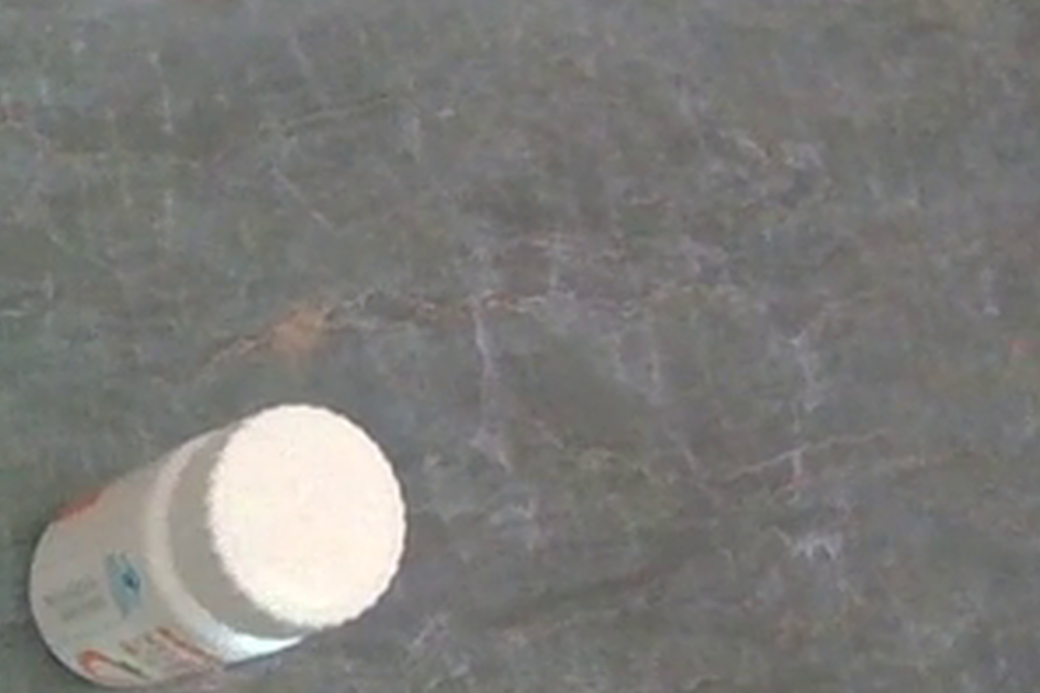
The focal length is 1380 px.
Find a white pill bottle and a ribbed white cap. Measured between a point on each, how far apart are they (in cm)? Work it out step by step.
White pill bottle: pixel (246, 540), depth ≈ 23.9 cm
Ribbed white cap: pixel (302, 495), depth ≈ 24.9 cm
Offset across the image ≈ 1.0 cm
Depth offset = 24.9 - 23.9 = 1.0 cm
Distance = √(offset across the image² + depth offset²) = √(1.0² + 1.0²) = 1.4 cm
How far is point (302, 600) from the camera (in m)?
0.243
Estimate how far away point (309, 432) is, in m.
0.255
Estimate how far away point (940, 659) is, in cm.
50.0
